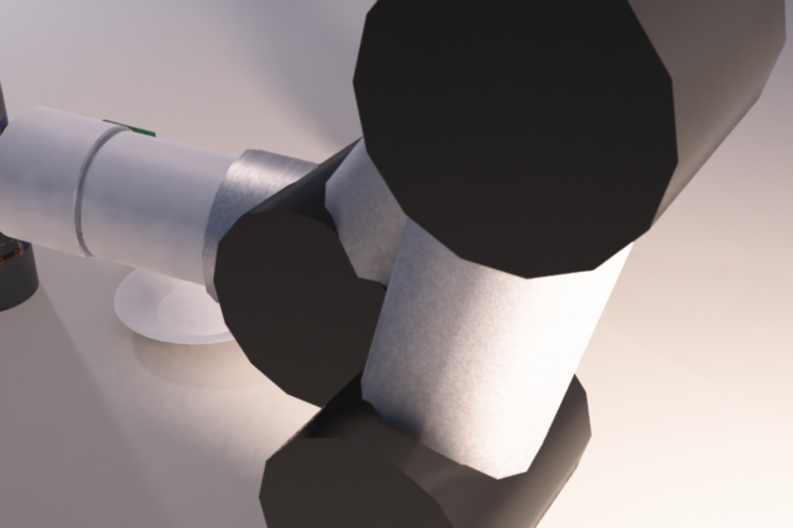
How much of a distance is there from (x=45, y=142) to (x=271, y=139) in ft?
1.969

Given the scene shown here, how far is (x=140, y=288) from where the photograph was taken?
865 millimetres

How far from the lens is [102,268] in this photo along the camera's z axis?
3.001 feet

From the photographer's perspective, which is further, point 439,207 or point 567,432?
point 567,432

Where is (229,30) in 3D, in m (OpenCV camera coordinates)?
(-0.217, -0.304, 1.425)

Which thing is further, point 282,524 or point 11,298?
point 11,298

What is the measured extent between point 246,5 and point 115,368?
0.836 metres

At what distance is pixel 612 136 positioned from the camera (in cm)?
30.1

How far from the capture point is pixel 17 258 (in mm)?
852

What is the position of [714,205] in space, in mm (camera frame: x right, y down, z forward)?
(294, -54, 1015)

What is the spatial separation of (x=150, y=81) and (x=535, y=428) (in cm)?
95.4

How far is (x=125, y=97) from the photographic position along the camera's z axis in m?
1.229

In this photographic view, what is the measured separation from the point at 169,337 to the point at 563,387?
45.3cm

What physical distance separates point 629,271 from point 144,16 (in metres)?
0.840

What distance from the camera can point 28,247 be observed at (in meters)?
0.865

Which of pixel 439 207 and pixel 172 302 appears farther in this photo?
pixel 172 302

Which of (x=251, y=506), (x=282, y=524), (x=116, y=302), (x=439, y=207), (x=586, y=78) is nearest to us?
(x=586, y=78)

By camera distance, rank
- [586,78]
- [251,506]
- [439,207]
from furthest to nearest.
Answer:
[251,506] > [439,207] > [586,78]

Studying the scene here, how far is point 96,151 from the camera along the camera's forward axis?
1.773 feet

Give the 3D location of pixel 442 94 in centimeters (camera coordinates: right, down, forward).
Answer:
(1.4, -5.0, 32.4)

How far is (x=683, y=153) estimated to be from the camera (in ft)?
0.973

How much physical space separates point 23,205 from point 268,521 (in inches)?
7.99

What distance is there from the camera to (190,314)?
2.785 feet
